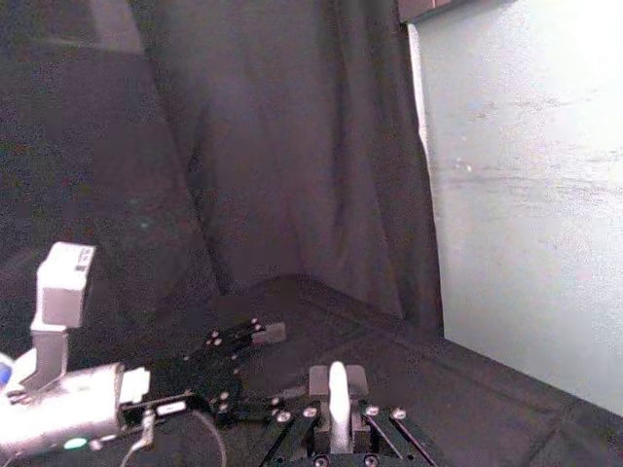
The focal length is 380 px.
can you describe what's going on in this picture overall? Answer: a robot arm with a black two-fingered gripper reaches in from the left over a surface covered in dark fabric. another gripper pokes up from the bottom edge with a whitish, rounded object at its middle. dark cloth hangs behind them, and there's a pale wall or panel on the right.
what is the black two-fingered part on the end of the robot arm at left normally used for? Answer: gripping and picking things up
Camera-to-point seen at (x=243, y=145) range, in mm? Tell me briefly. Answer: Maybe 771 millimeters.
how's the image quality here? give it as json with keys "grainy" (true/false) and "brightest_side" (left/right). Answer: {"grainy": true, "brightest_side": "right"}
